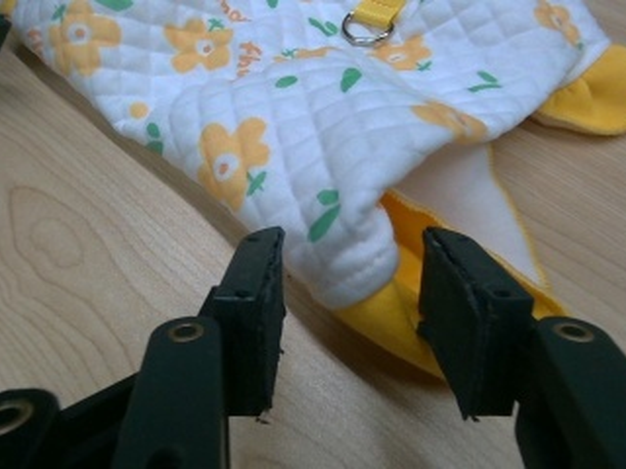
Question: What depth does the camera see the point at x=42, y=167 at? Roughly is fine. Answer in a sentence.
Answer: Seen from the camera, the point at x=42, y=167 lies at a depth of 16 cm.

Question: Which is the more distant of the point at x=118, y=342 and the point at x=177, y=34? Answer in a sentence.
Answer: Of the two, the point at x=118, y=342 and the point at x=177, y=34, the farther is the point at x=177, y=34.

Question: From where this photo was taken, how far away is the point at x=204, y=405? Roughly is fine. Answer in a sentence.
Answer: The estimated depth of the point at x=204, y=405 from the camera is 5 cm.

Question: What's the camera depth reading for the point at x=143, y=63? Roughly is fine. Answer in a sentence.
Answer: The point at x=143, y=63 lies at roughly 17 cm from the camera.

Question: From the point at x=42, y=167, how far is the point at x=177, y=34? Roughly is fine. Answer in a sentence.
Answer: From the point at x=42, y=167 to the point at x=177, y=34 it is 7 cm.

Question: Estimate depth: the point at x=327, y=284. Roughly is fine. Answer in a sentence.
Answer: From the lens, the point at x=327, y=284 is about 11 cm away.

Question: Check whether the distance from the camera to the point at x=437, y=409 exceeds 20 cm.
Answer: No.

